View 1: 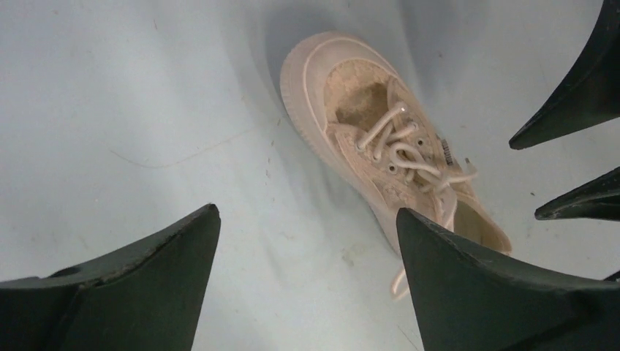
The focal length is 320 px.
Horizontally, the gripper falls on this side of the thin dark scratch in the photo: right
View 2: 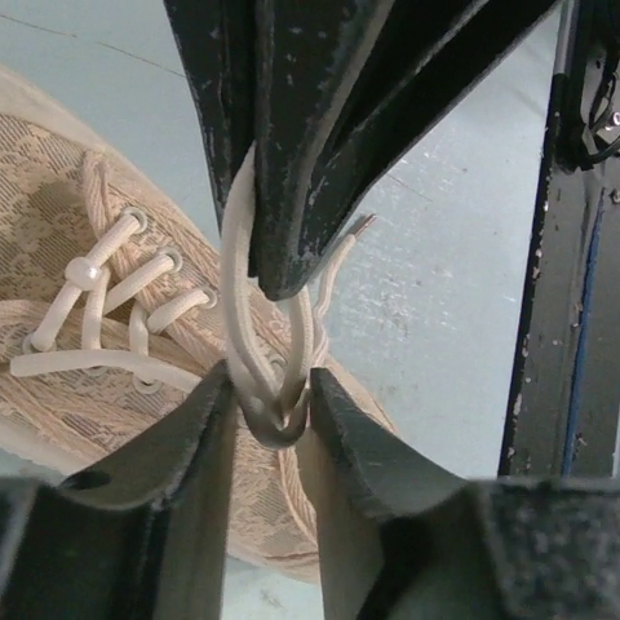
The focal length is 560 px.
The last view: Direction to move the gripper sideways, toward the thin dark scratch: left.
